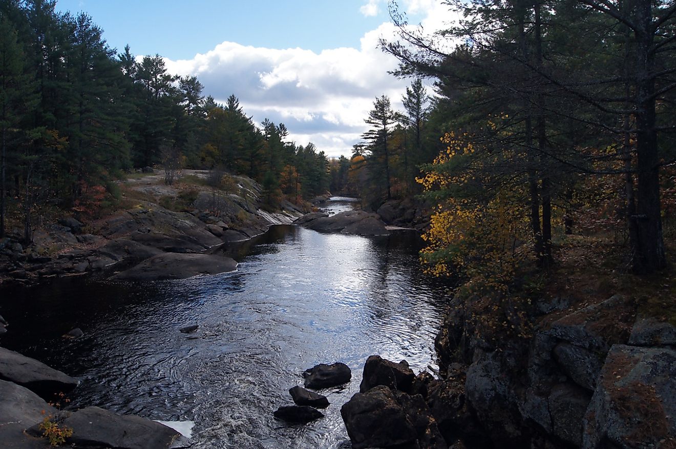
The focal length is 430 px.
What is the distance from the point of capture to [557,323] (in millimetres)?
10914

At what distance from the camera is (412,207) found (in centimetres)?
6475

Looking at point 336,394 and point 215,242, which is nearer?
point 336,394

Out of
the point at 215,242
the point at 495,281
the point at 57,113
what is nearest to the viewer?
the point at 495,281

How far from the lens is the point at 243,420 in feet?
42.8

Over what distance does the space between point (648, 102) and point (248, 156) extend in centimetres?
6669

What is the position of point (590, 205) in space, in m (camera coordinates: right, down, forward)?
(8.54, -0.63, 14.58)

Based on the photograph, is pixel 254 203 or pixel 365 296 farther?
pixel 254 203

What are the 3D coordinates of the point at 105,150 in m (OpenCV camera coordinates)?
(-21.92, -6.92, 40.66)

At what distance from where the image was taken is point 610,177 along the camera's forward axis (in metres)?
15.0

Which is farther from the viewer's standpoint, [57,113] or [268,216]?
[268,216]

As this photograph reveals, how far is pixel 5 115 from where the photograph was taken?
29.6 meters

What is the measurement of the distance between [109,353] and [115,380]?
8.25 feet

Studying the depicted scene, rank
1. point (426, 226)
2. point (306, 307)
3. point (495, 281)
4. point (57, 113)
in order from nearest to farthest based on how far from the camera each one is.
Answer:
point (495, 281), point (306, 307), point (57, 113), point (426, 226)

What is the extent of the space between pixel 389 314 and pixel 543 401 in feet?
41.1

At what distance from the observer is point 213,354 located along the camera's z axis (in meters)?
17.6

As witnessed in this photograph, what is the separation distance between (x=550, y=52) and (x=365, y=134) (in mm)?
58005

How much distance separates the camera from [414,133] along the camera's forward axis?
70.1m

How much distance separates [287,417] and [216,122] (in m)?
64.6

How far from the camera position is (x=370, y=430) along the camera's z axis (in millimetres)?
11797

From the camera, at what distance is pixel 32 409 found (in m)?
11.8

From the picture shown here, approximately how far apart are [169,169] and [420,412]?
167 feet

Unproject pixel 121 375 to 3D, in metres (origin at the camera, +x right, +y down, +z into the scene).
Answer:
(-7.76, 5.43, 15.48)
